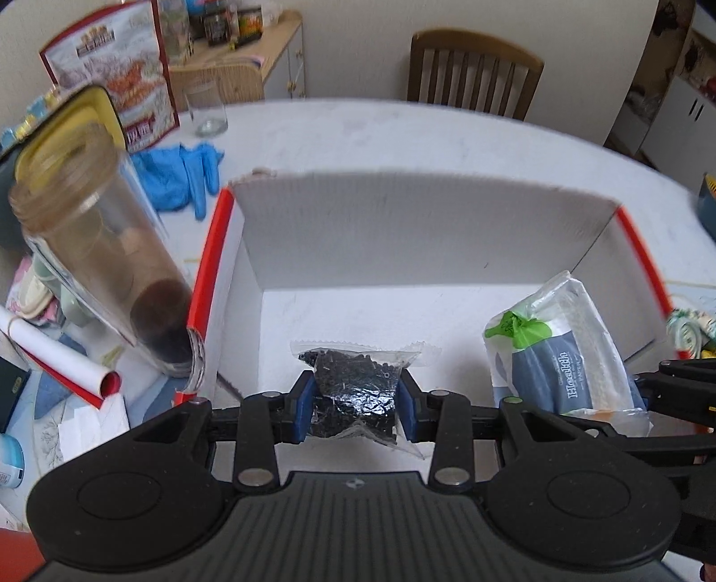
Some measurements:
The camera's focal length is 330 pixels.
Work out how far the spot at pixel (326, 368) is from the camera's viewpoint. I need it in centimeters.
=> About 15.0 centimeters.
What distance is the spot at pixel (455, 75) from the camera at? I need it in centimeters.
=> About 89.0 centimeters.
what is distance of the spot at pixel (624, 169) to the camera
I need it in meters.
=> About 0.422 meters.
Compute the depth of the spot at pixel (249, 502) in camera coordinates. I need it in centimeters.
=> About 5.1 centimeters.
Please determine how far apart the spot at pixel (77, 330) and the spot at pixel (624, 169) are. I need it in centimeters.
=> About 81.2 centimeters.
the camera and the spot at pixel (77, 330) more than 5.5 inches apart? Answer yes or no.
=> Yes.
